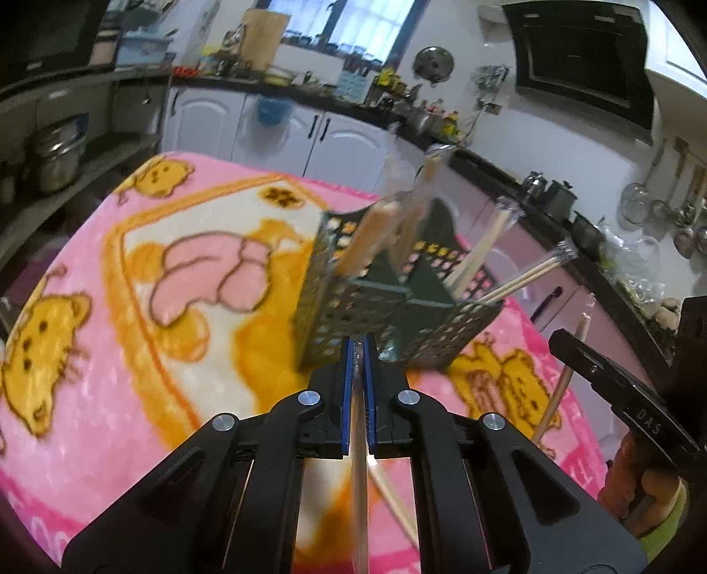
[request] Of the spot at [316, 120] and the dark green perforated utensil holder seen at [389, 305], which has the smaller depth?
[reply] the dark green perforated utensil holder seen at [389, 305]
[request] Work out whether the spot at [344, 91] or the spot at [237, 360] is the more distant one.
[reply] the spot at [344, 91]
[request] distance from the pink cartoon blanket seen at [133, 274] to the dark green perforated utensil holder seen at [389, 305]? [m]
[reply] 0.275 m
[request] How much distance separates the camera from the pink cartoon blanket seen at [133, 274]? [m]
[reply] 0.230 m
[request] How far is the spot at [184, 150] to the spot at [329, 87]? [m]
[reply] 0.927 m
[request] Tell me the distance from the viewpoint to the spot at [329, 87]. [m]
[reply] 1.351 m
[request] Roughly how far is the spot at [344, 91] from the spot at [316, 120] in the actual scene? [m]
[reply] 0.583 m
